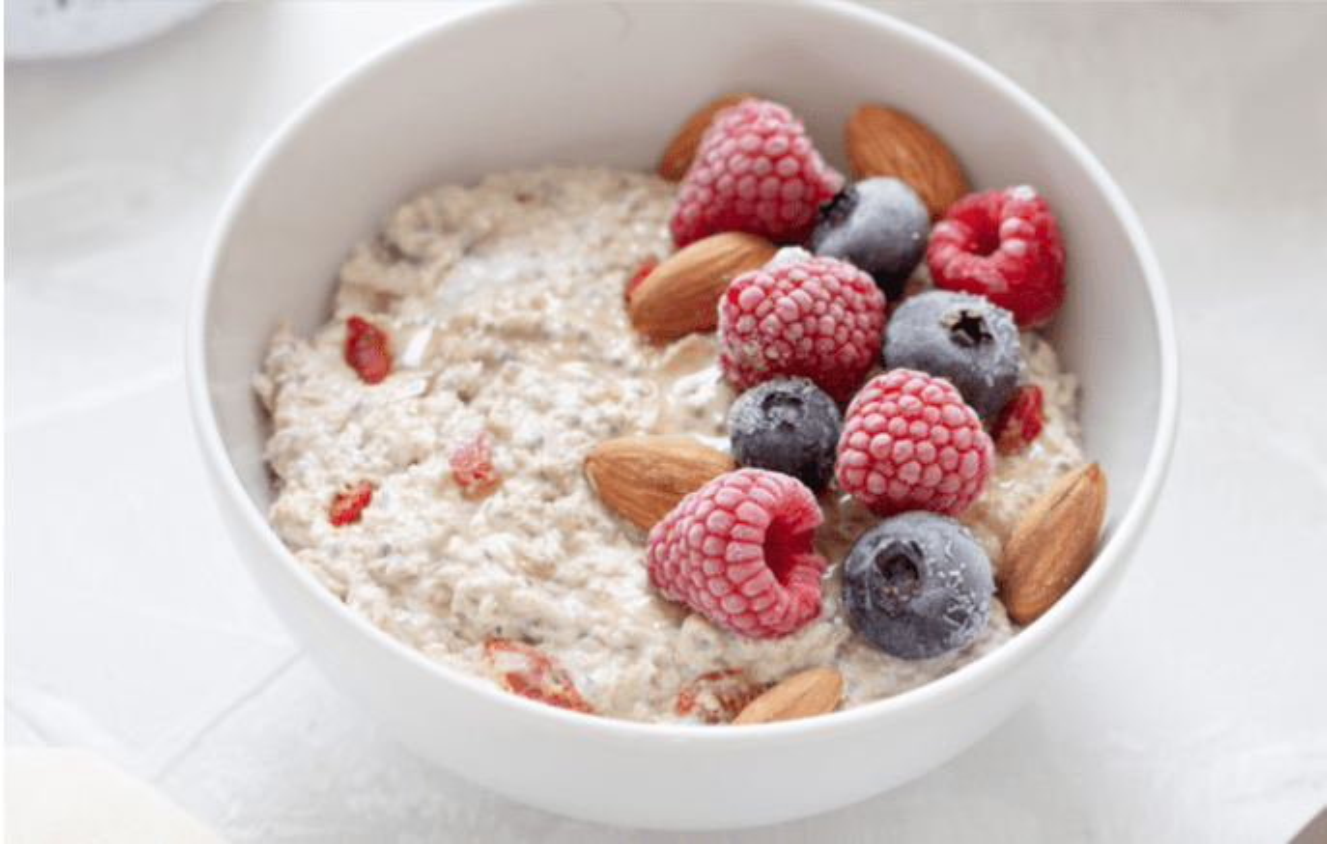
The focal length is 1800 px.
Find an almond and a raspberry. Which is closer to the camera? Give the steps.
Almond: at (1053, 543), depth ≈ 21.7 cm
Raspberry: at (752, 178), depth ≈ 24.2 cm
Depths: 21.7 < 24.2
Closer: almond
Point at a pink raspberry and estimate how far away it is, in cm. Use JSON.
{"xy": [742, 553], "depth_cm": 20.6}
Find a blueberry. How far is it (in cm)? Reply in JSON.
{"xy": [918, 586], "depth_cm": 20.8}
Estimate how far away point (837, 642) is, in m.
0.215
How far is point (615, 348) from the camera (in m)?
0.243
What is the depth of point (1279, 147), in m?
0.297
